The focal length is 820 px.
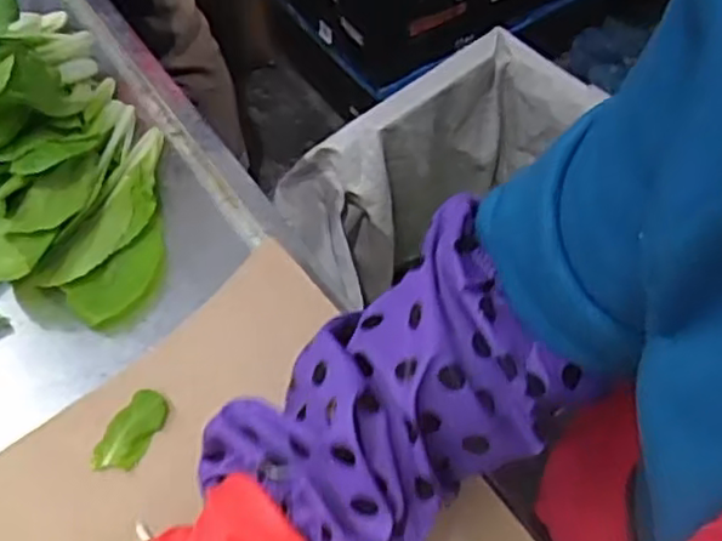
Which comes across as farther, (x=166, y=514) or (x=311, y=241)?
(x=311, y=241)

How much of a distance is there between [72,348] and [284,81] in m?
1.225

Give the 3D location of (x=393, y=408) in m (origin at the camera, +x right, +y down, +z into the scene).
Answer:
(0.014, 0.061, 0.366)

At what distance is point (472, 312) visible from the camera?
0.371 m

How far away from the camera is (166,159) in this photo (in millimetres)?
611

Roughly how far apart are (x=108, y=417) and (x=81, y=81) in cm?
28.2

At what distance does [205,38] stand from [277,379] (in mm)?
798

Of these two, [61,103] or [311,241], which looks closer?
[61,103]

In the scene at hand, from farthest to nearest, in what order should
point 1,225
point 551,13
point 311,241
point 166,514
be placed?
point 551,13 → point 311,241 → point 1,225 → point 166,514

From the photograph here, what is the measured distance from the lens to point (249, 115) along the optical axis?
1.651 metres

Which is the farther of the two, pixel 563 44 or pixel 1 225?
pixel 563 44

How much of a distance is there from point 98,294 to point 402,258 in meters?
0.710

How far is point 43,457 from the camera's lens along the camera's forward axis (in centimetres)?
50.3

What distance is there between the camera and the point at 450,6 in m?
1.394

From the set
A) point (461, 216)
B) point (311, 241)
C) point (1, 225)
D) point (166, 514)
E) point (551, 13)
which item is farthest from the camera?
point (551, 13)

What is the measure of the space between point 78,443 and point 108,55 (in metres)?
0.338

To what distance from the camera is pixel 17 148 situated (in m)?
0.539

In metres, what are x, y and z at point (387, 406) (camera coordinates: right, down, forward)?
(0.012, 0.061, 0.366)

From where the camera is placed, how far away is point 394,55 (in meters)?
1.419

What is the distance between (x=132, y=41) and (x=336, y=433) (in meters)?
0.444

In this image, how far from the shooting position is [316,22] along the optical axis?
147.5 cm

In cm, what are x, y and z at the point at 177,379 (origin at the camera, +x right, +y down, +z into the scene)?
(-12.0, 7.1, 52.8)

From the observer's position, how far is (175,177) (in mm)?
606
